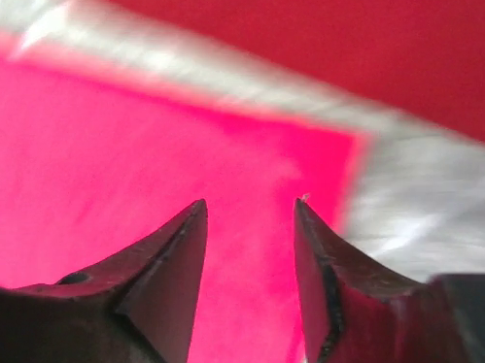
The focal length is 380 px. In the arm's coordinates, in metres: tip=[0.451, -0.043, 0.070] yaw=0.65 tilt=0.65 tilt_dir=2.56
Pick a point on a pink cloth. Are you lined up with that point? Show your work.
Pink cloth: at (65, 166)
Where the gripper would land, going straight down: (279, 170)
Offset right in the image ≈ -0.132 m
Offset up in the image ≈ -0.005 m
Image right, in the arm's axes = (cos(yaw), sin(yaw)) = (cos(0.65), sin(0.65)) = (0.796, 0.605)
Image up, in the arm's axes = (-sin(yaw), cos(yaw)) = (-0.605, 0.796)
Move = offset right * image right + offset up * image up = -0.132 * (0.796, 0.605) + (-0.005) * (-0.605, 0.796) = (-0.102, -0.084) m
Goal = tip + move = (0.451, -0.043) + (-0.102, -0.084) = (0.349, -0.127) m
Distance to move = sqrt((-0.102)^2 + (-0.084)^2) = 0.132 m
Lined up (within 0.02 m)? 0.132 >= 0.02, so no
